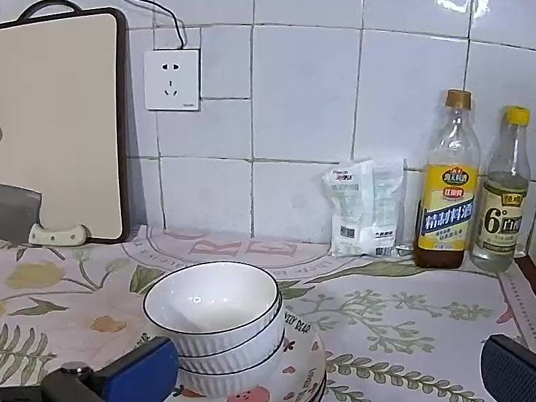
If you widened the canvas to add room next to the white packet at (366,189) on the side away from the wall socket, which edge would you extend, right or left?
right

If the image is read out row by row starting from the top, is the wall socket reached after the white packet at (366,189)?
no

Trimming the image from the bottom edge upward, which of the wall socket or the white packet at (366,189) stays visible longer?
the wall socket

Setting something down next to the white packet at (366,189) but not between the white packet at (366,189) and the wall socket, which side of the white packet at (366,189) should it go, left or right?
right

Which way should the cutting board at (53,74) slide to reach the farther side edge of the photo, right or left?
right

